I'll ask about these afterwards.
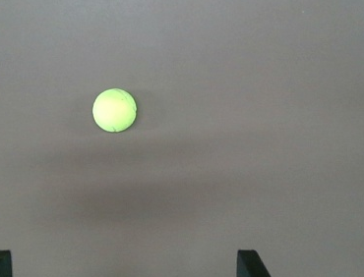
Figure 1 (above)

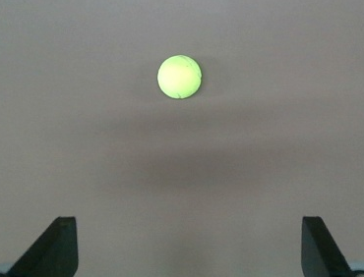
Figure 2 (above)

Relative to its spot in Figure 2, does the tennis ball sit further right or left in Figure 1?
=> Left
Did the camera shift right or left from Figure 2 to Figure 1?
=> Right
